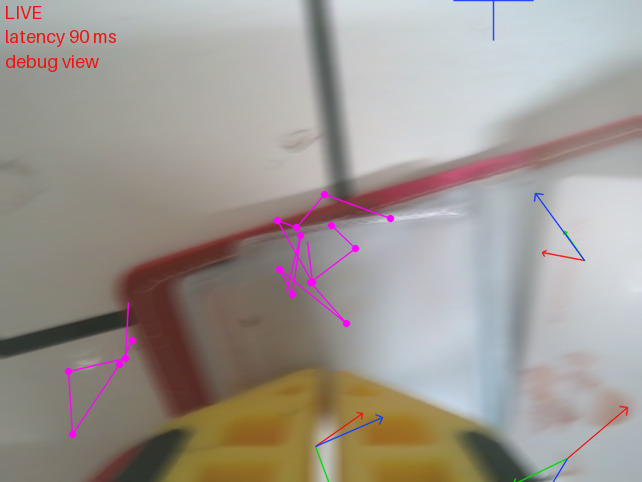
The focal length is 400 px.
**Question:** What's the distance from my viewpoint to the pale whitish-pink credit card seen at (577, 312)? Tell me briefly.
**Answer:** I'd say 109 millimeters.

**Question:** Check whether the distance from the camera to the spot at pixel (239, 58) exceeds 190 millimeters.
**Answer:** no

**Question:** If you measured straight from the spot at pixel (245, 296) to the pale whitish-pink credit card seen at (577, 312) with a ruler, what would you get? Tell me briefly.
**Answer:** About 91 millimeters, straight-line.

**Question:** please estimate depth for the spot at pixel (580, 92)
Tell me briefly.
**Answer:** It's 105 millimeters away.

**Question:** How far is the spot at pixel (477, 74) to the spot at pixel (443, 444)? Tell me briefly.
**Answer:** Straight line: 81 millimeters.

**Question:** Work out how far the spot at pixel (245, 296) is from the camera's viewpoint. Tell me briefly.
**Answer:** Roughly 86 millimeters.

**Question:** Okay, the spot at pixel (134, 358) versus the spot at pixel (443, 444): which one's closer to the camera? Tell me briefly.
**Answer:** That would be the spot at pixel (443, 444).

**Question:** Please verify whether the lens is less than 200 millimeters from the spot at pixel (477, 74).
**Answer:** yes

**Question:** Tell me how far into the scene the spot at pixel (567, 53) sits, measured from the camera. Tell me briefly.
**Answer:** Its depth is about 100 millimeters.

